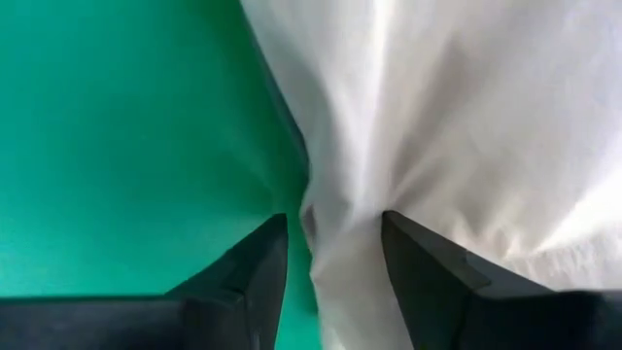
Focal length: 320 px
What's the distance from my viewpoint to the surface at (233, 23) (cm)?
~8.7 centimetres.

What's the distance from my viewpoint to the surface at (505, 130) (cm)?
~11.8 centimetres.

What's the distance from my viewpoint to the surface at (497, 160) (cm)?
~12.1 centimetres.

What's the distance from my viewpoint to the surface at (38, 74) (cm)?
~7.3 centimetres.

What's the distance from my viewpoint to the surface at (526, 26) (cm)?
~10.7 centimetres.

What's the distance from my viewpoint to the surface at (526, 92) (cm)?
~11.5 centimetres.

